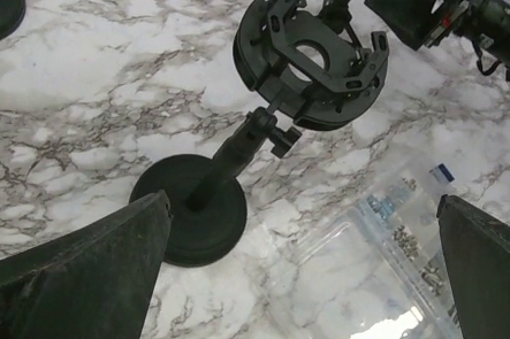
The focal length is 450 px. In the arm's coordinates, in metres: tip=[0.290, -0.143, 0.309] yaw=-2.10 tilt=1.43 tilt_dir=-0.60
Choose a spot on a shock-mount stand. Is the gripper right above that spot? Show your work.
Shock-mount stand: pixel (322, 98)
Where the gripper would land: (150, 333)
Offset right in the image: about 0.053 m
Offset up in the image: about 0.120 m
Image right, in the arm's axes = (cos(yaw), sin(yaw)) = (cos(-2.10), sin(-2.10)) = (-0.505, -0.863)
Image up, in the arm's axes = (-sin(yaw), cos(yaw)) = (0.863, -0.505)
Move = offset right * image right + offset up * image up = 0.053 * (-0.505, -0.863) + 0.120 * (0.863, -0.505) = (0.077, -0.106) m
Goal = tip + move = (0.290, -0.143) + (0.077, -0.106) = (0.367, -0.249) m
Length of the move = sqrt(0.077^2 + (-0.106)^2) = 0.131 m
Lined up (within 0.02 m)? 0.131 >= 0.02, so no
